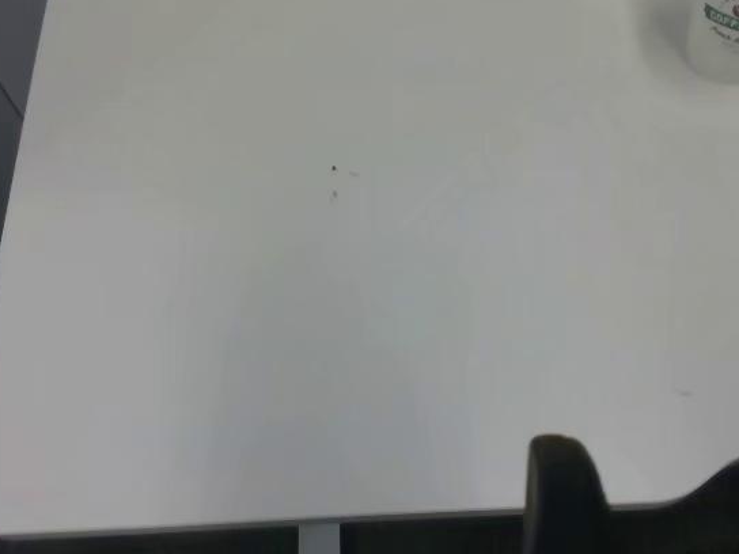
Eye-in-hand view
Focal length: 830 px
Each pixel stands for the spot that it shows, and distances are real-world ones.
Pixel [94, 338] is how far from pixel [363, 60]? Tell me briefly.
Around 10.8 inches, point to point.
Next, the distance between pixel [353, 97] and pixel [462, 492]. Tell me briefly.
11.5 inches
Checking: how far is pixel [450, 235] from pixel [95, 69]? Answer in a sentence.
It comes to 11.6 inches.
What distance separates pixel [95, 69] from the camera? Tell me briefly.
Somewhere near 24.8 inches.
Identify the one closer to the camera: pixel [450, 235] or pixel [224, 513]. Tell me briefly.
Should be pixel [224, 513].
How far does the camera sit from pixel [462, 492]? Tell me briefly.
Roughly 18.5 inches from the viewpoint.
